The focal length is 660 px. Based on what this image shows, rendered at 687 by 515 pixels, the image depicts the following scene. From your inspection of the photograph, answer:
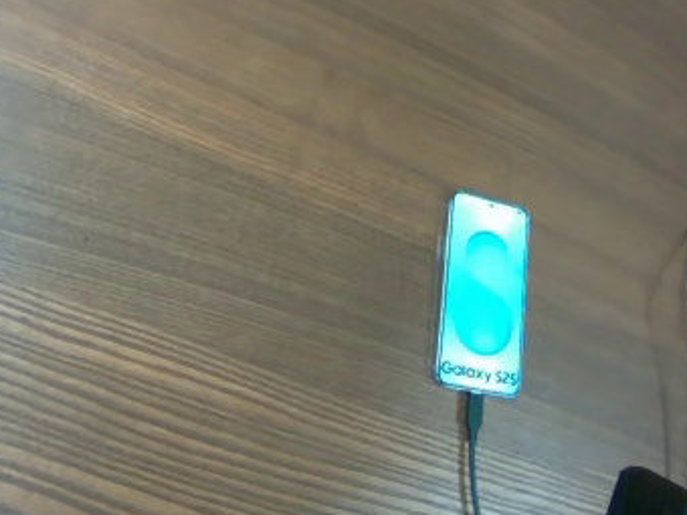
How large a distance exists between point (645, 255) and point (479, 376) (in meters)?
0.21

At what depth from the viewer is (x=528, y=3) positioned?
0.58 metres

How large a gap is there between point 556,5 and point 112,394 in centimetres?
49.3

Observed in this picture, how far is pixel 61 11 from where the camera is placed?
40.3 centimetres

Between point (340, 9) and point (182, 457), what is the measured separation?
0.34 meters

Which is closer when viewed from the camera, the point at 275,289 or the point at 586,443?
the point at 275,289

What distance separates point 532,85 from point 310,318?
0.29m

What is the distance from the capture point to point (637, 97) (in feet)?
2.01

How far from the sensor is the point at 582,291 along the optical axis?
540 millimetres

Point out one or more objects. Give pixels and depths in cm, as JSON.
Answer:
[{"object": "phone", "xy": [485, 295], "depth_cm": 48.9}]

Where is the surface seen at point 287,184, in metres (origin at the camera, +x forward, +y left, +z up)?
(0.447, 0.039, 0.049)

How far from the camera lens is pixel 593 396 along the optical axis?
524mm

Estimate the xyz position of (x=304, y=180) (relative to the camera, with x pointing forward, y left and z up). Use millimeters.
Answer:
(452, 28, 53)

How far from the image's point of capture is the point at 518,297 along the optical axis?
500 millimetres

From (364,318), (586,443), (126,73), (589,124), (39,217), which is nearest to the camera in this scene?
(39,217)

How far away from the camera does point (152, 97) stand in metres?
0.42

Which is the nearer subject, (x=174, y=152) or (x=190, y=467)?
(x=190, y=467)

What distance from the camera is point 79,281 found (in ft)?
1.23
